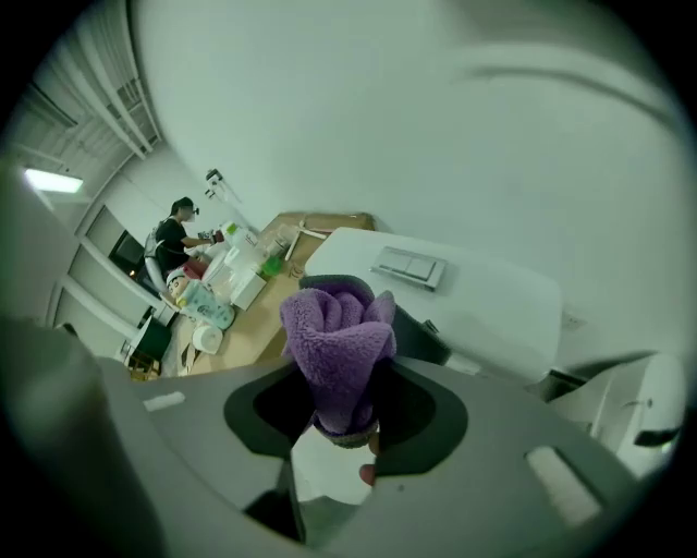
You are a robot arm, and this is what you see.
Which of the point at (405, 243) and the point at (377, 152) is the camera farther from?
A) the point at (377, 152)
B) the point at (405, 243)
A)
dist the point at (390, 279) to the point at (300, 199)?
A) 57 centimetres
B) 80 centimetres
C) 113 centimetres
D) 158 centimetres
A)
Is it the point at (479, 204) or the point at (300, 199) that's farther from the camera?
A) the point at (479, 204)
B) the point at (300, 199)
B)
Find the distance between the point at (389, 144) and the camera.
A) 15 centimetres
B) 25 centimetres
B)
